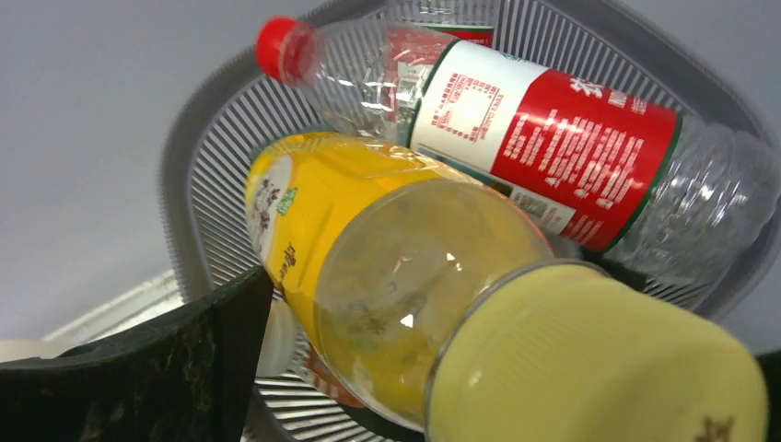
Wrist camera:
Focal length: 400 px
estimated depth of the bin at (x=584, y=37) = 22.0 cm
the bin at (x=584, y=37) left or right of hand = right
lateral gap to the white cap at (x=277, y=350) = 3.9 cm left
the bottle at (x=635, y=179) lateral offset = 9.4 cm right
